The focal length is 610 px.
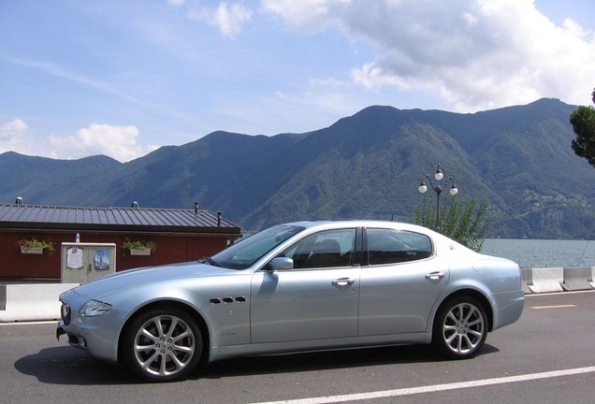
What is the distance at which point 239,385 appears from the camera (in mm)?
5492

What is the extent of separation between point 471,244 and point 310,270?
94.3ft

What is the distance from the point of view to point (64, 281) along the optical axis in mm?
12719

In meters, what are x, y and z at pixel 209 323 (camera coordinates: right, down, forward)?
(-0.81, 1.12, 5.60)

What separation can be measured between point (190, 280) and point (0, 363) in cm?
227

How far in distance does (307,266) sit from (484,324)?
2197 mm

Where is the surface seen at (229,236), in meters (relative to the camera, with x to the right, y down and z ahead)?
(-2.16, 1.09, 19.34)

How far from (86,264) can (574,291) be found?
1122 centimetres

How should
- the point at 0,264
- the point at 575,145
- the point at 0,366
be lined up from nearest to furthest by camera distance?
the point at 0,366, the point at 0,264, the point at 575,145

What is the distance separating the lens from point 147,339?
17.9 feet

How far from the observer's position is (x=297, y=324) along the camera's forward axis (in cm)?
588

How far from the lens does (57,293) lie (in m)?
10.0

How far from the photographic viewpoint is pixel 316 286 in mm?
5988

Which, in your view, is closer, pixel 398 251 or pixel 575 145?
pixel 398 251

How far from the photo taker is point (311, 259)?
6160 millimetres

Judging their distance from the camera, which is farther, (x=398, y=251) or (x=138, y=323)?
(x=398, y=251)

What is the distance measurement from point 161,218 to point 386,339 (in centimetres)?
1581

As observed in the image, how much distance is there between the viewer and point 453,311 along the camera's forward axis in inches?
262

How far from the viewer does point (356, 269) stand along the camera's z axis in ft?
20.6

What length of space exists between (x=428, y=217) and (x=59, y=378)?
89.9ft

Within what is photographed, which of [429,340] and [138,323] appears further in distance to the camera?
[429,340]

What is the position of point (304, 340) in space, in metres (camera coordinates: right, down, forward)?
(0.07, 1.35, 5.93)

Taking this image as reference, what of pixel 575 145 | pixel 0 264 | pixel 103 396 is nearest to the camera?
pixel 103 396
